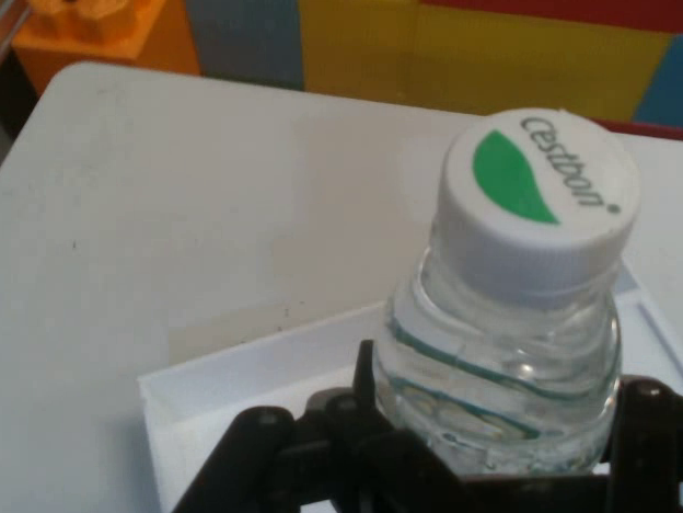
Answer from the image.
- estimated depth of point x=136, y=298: 0.498 metres
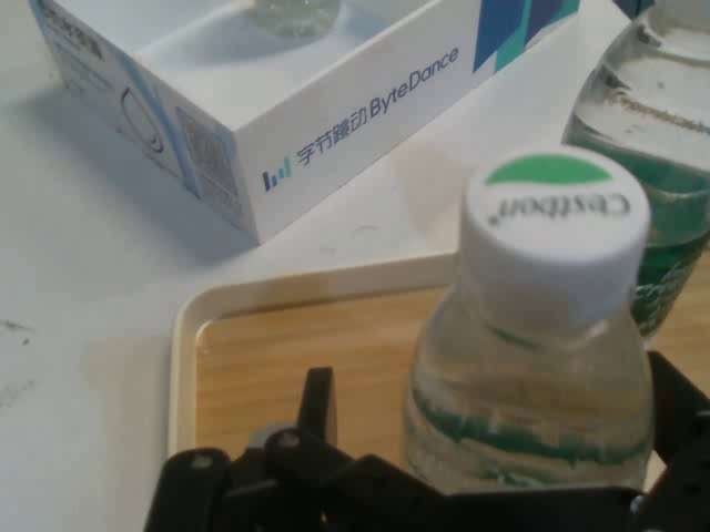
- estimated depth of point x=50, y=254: 0.366 metres
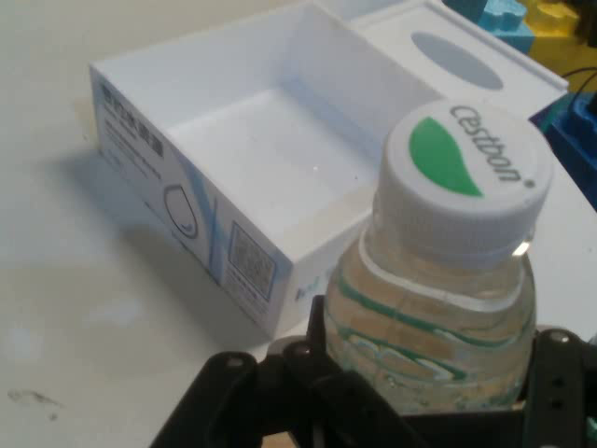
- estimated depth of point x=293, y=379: 0.127 metres
